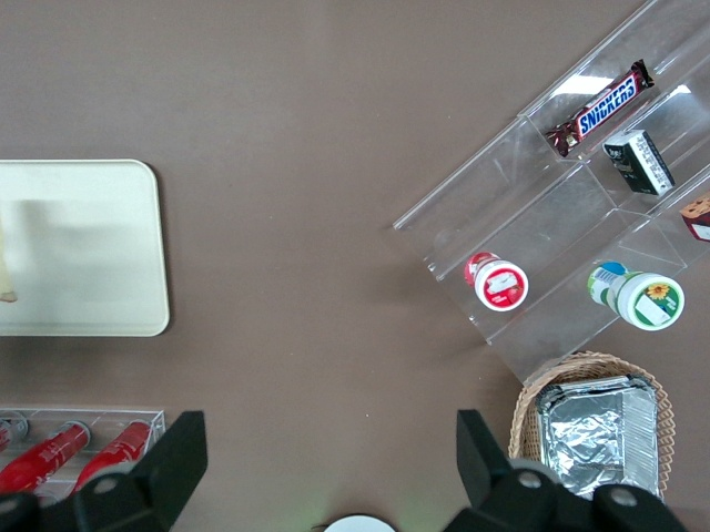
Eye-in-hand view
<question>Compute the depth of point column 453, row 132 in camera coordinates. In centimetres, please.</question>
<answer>From where the picture was taken, point column 453, row 132 is about 58.6 centimetres away.</answer>
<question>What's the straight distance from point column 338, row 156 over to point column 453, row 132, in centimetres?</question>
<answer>A string stretched from point column 338, row 156 to point column 453, row 132 would measure 15.6 centimetres.</answer>
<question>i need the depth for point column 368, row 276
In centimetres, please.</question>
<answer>In camera coordinates, point column 368, row 276 has a depth of 63.0 centimetres.</answer>
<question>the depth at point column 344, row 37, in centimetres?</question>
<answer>Point column 344, row 37 sits 56.4 centimetres from the camera.</answer>
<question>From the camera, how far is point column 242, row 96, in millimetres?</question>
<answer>Point column 242, row 96 is at a depth of 585 millimetres.</answer>
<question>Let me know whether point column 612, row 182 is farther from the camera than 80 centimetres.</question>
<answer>no</answer>
